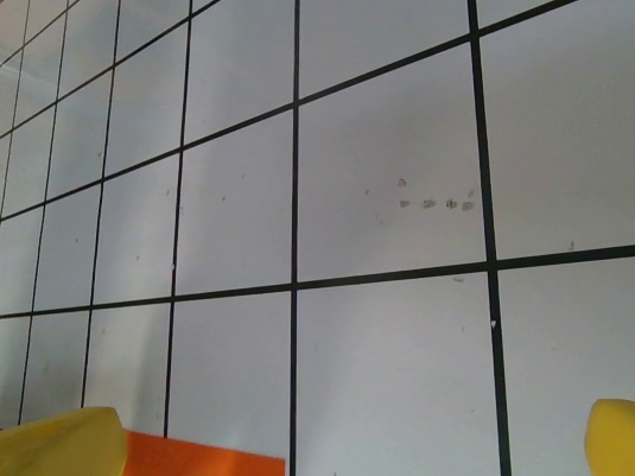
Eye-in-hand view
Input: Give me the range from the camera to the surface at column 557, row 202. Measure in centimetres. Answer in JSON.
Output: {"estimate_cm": 17}
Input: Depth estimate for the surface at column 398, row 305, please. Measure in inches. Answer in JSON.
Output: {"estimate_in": 8}
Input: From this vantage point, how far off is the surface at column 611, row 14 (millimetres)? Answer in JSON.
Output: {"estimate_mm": 167}
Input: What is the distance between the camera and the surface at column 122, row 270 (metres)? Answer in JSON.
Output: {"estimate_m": 0.34}
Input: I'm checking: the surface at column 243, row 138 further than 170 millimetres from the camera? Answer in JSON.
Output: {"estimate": true}
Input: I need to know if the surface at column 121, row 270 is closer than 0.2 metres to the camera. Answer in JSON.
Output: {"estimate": false}
